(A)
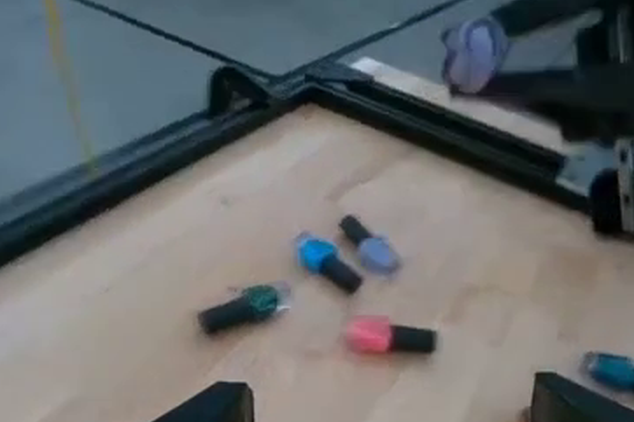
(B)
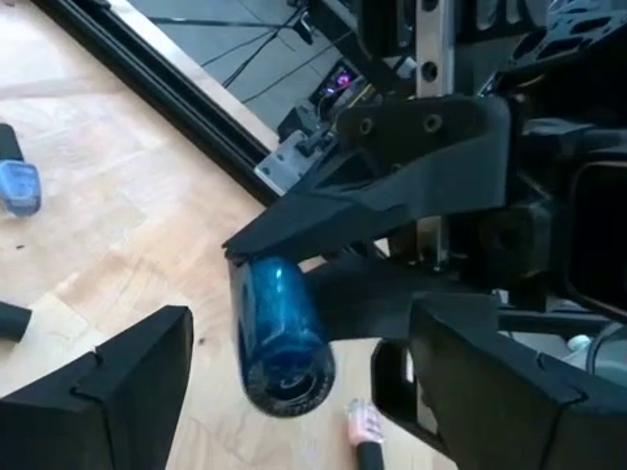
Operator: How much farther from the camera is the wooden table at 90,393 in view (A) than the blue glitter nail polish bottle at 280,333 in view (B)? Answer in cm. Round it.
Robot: 23 cm
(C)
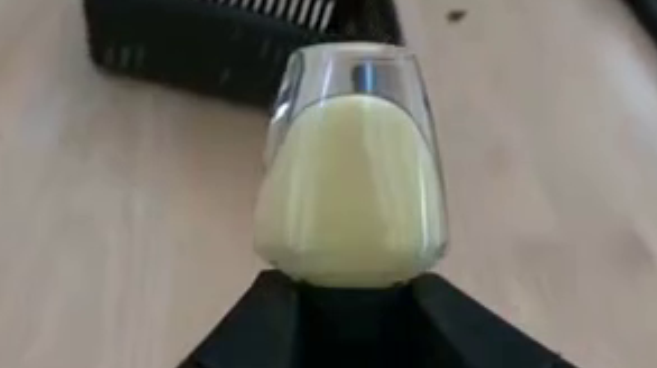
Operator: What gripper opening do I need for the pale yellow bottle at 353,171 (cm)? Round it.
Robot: Approx. 2 cm
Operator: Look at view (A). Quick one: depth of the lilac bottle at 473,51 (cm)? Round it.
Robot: Approx. 23 cm
